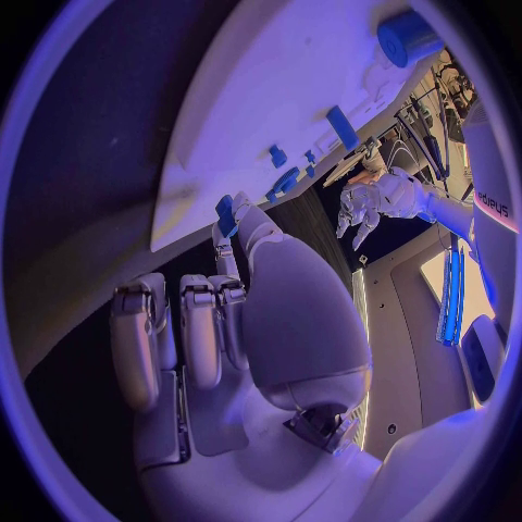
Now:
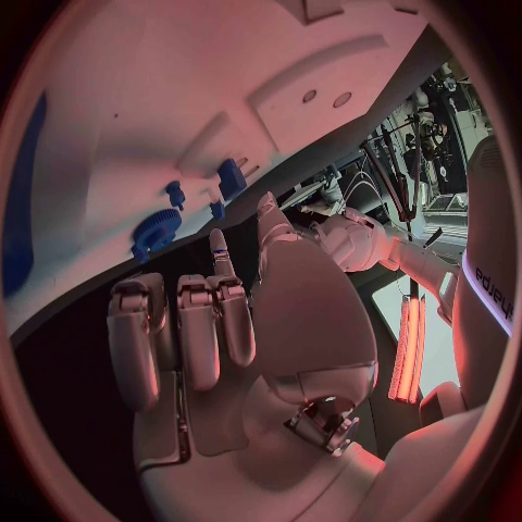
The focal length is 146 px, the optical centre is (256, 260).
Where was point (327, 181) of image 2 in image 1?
[368, 150]
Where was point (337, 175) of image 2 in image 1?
[377, 144]
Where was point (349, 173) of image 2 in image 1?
[388, 140]
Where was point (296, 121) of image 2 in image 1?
[358, 120]
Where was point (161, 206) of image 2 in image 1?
[294, 165]
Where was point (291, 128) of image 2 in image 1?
[356, 123]
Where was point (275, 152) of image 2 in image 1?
hidden
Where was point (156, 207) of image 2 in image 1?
[293, 165]
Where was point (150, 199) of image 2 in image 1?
[296, 159]
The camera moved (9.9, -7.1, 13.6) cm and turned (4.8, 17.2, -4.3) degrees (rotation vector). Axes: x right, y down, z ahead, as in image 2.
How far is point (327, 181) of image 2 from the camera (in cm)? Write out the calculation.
Match in image 1: (368, 150)
Lens distortion: too large to triangulate
Depth by eye: about 126.9 cm
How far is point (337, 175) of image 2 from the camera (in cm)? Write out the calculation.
Match in image 1: (377, 144)
Lens distortion: too large to triangulate
Depth by eye: about 110.5 cm
